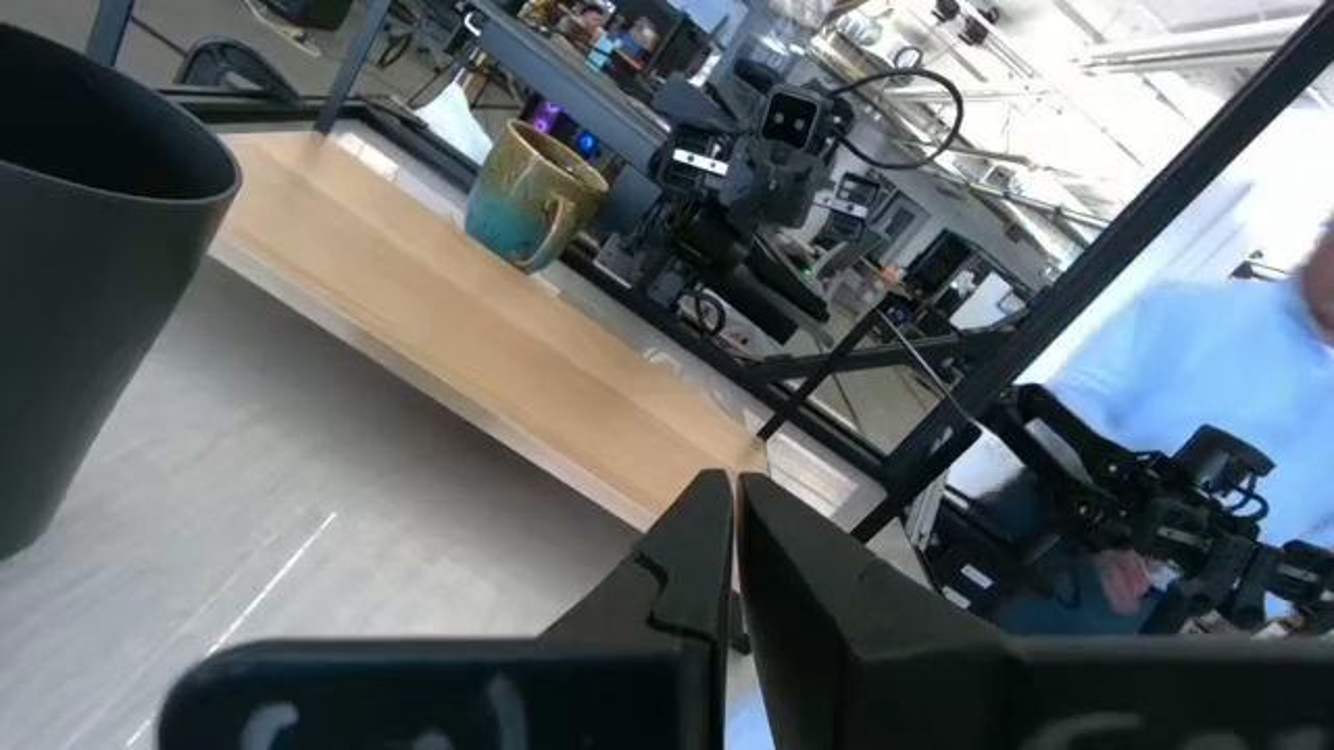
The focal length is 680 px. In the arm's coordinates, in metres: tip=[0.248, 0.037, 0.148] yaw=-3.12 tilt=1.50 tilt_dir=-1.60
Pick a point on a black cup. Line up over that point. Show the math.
Black cup: at (84, 292)
Spot straight below the gripper: below the image
Error right in the image ≈ -0.132 m
Error up in the image ≈ 0.062 m
Image right, in the arm's axes = (cos(yaw), sin(yaw)) = (cos(-3.12), sin(-3.12)) = (-1.000, -0.022)
Image up, in the arm's axes = (-sin(yaw), cos(yaw)) = (0.022, -1.000)
Move = error right * image right + error up * image up = -0.132 * (-1.000, -0.022) + 0.062 * (0.022, -1.000) = (0.133, -0.059) m
New position = tip + move = (0.248, 0.037) + (0.133, -0.059) = (0.381, -0.022) m
Distance to move = sqrt(0.133^2 + (-0.059)^2) = 0.145 m
Lined up already (within 0.02 m)? 0.145 >= 0.02, so no
